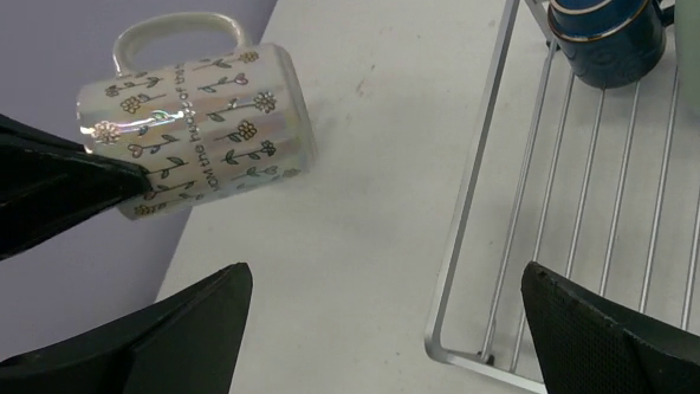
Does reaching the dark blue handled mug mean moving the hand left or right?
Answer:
right
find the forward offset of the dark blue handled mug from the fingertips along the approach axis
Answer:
~183 millimetres
